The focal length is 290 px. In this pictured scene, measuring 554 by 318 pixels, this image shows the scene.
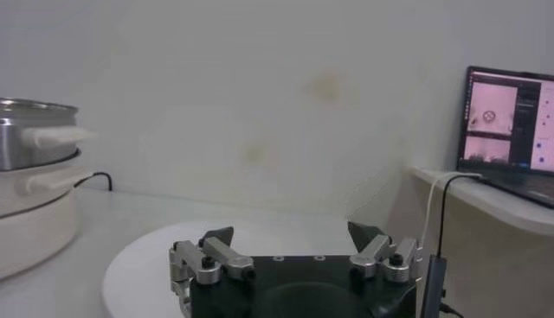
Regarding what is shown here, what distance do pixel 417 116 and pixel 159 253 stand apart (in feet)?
2.109

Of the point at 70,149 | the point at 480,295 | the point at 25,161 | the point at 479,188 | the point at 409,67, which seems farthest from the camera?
the point at 480,295

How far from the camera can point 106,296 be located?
320 millimetres

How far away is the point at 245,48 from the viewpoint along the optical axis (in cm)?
66.4

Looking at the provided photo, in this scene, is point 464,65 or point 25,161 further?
point 464,65

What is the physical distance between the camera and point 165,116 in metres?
0.693

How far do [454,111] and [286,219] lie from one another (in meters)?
0.493

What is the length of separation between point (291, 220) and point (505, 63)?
25.47 inches

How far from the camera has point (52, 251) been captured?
417 millimetres

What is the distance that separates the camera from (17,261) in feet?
1.222

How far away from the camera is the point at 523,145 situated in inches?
26.96

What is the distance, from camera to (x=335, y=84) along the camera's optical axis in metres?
0.683

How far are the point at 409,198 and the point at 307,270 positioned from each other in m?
0.669

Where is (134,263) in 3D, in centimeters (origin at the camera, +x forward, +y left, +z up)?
(40.5, 20.7, -14.3)

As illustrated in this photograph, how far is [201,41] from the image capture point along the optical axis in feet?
2.172

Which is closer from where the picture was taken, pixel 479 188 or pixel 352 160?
pixel 479 188

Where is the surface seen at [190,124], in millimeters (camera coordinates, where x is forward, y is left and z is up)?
(696, 218, 97)

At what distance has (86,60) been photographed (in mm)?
694

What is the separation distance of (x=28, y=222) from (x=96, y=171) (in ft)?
1.218

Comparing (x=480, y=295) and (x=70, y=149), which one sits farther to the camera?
(x=480, y=295)

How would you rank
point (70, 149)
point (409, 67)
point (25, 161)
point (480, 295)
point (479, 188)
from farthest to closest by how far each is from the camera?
point (480, 295), point (409, 67), point (479, 188), point (70, 149), point (25, 161)

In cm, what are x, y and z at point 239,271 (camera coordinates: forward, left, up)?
(14.6, 2.1, -5.5)

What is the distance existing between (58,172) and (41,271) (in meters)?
0.141
